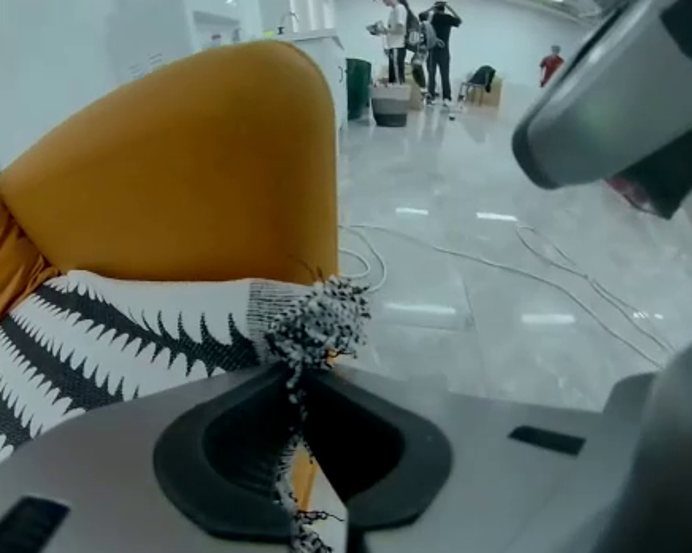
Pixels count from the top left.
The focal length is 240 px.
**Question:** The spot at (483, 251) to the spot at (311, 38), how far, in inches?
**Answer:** 56.4

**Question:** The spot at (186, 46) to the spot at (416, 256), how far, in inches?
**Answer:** 34.4

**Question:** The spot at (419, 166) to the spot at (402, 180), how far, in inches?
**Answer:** 9.9

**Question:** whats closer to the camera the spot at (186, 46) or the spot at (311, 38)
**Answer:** spot at (186, 46)

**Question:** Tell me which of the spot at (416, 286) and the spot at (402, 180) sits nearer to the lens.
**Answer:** spot at (416, 286)

